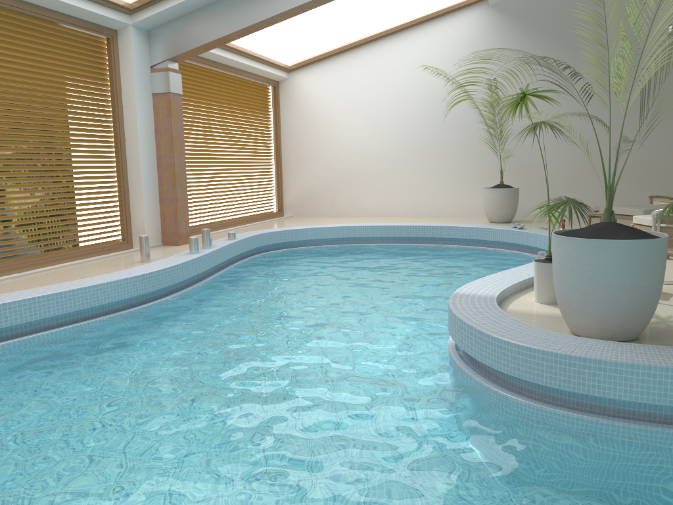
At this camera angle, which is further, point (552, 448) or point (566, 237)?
point (566, 237)

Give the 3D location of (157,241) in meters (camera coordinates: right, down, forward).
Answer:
(-2.63, -0.16, 8.55)

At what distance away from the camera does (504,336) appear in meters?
3.44

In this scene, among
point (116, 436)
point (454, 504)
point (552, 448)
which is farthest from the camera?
point (116, 436)

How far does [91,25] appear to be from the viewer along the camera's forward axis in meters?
7.49

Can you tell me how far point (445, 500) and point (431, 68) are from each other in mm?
10713

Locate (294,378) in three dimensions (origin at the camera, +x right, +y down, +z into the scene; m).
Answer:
(-0.27, 0.82, 3.79)

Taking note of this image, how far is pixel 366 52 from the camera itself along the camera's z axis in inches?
482

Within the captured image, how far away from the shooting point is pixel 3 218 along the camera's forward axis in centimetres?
663

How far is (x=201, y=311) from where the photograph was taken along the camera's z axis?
564cm

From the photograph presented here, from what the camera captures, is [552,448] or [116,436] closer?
[552,448]

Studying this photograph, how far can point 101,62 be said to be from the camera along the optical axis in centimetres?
798

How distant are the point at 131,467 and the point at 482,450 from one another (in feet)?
5.39

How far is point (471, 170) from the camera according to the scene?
11899mm

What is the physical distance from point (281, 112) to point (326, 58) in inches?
60.0

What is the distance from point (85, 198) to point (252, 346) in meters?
4.52

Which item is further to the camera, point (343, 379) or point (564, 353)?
point (343, 379)

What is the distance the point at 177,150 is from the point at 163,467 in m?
6.45

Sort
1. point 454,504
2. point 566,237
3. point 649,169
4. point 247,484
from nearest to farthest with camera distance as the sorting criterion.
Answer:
1. point 454,504
2. point 247,484
3. point 566,237
4. point 649,169

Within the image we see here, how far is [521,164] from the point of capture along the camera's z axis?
11.6 meters

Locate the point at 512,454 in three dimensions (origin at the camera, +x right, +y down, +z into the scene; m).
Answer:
(0.83, 0.95, 2.73)

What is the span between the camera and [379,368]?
394cm

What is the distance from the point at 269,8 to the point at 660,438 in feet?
22.1
